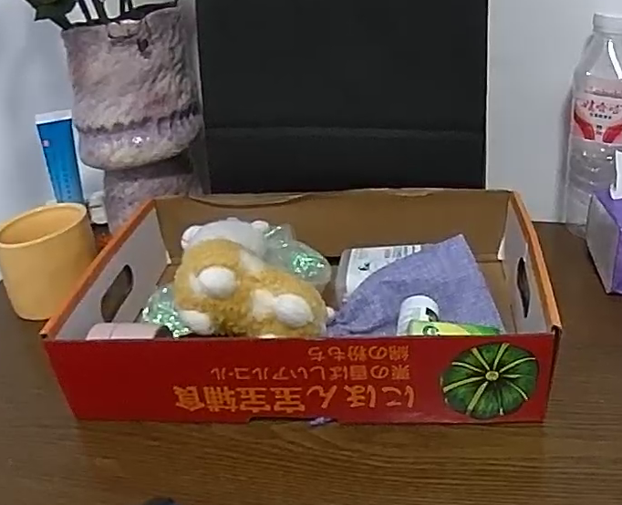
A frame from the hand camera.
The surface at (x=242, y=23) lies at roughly 0.576 meters from the camera.
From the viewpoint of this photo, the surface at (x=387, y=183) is 0.603 meters away.
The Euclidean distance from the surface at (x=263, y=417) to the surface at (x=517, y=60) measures 0.437 meters.
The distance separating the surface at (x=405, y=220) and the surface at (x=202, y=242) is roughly 0.214 meters.
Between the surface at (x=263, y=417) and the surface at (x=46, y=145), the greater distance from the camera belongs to the surface at (x=46, y=145).
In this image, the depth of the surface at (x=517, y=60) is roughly 0.643 meters.
